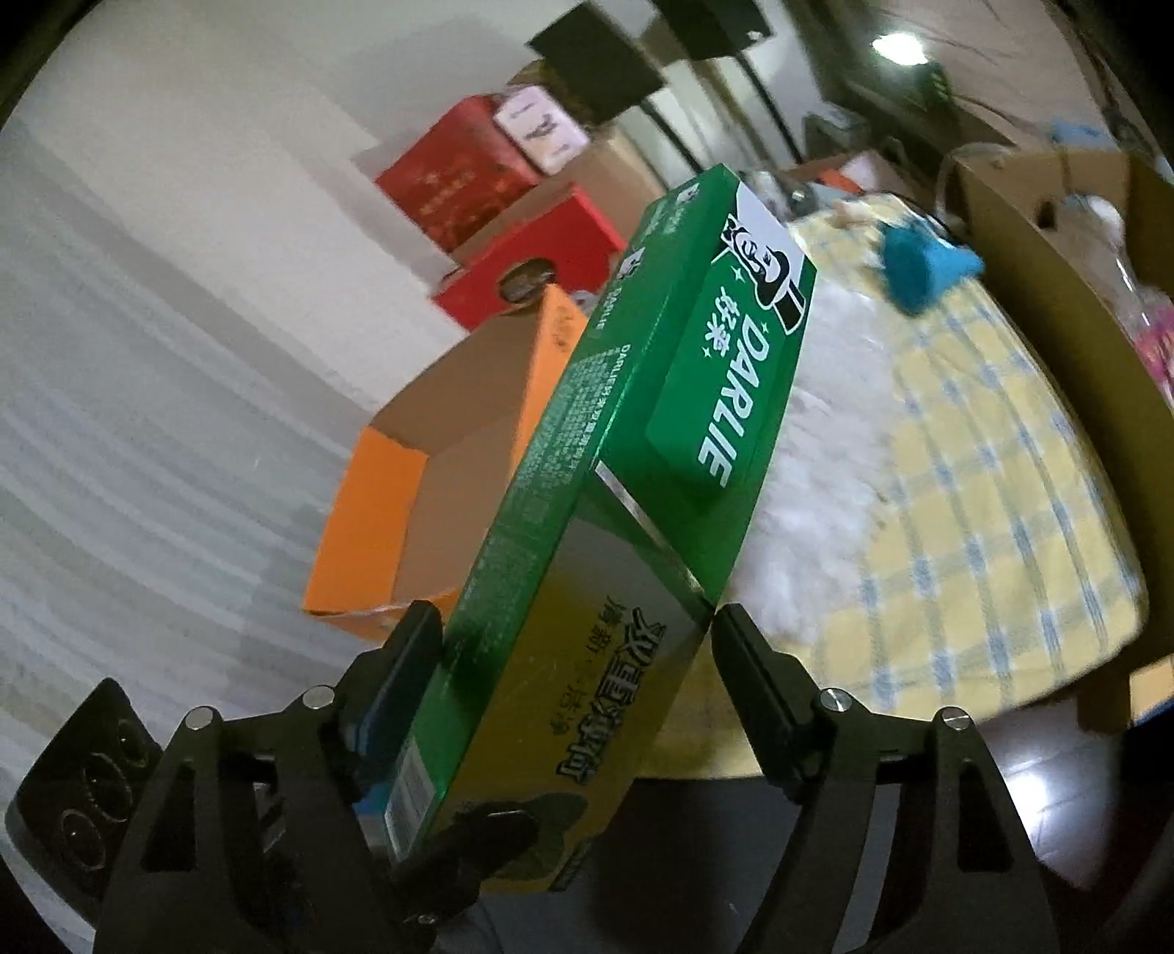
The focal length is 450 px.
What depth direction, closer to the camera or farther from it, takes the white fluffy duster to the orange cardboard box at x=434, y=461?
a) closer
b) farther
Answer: b
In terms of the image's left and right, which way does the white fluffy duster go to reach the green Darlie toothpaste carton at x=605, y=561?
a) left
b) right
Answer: a
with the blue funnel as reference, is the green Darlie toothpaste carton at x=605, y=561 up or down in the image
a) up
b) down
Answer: b
